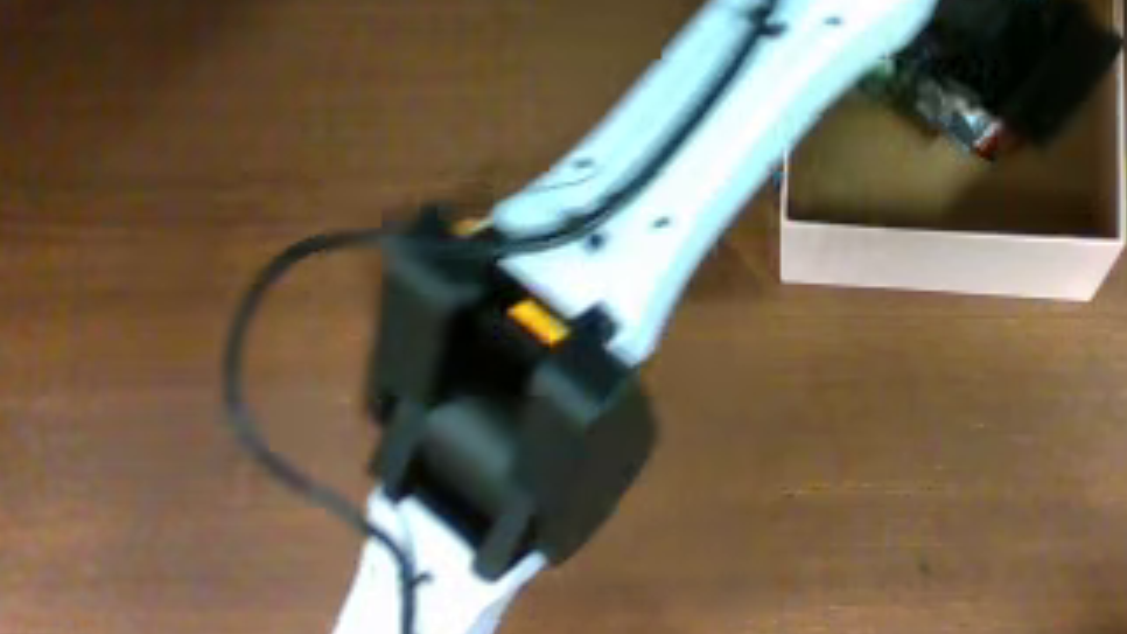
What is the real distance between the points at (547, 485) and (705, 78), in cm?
14.5
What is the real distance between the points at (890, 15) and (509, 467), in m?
0.20
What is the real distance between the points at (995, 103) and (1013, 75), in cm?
1.5
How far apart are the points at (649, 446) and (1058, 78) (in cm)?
28.6
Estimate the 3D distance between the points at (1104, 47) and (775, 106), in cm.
26.6
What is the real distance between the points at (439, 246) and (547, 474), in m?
0.08
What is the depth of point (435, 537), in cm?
58.1
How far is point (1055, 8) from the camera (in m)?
0.73
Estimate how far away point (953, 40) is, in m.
0.70
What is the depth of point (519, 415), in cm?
55.4
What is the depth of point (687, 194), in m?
0.53
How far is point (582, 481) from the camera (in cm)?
51.6
